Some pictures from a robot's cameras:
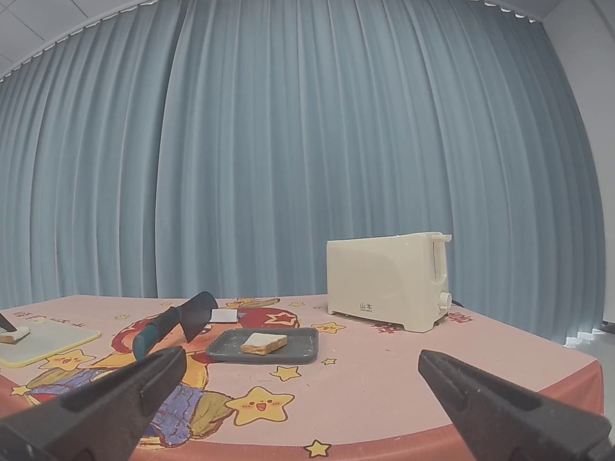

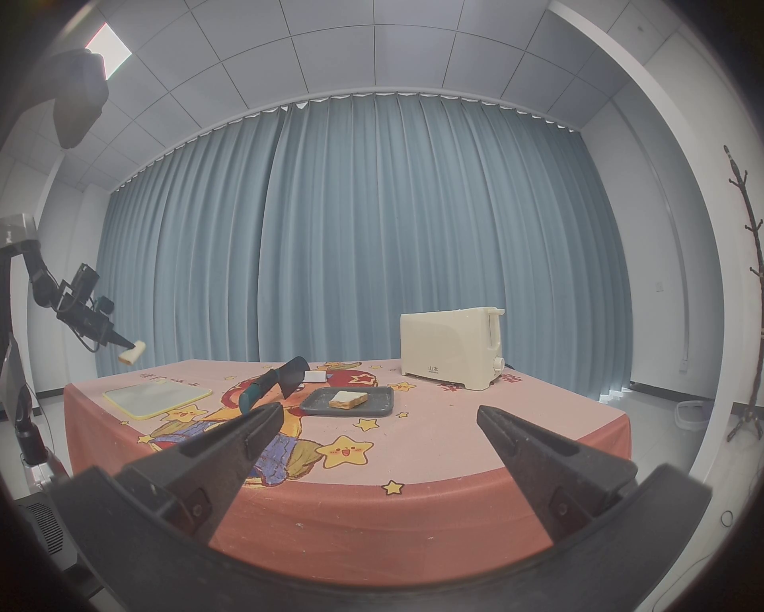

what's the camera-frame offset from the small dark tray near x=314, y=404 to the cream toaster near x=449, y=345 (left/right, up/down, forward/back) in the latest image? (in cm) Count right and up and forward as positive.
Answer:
25.7, 9.3, 7.7
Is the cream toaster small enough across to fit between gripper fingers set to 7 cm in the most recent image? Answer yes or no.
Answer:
no
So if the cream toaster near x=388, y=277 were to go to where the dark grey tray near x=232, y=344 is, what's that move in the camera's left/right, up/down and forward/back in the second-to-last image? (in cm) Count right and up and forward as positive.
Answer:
-25.2, -9.4, -5.3
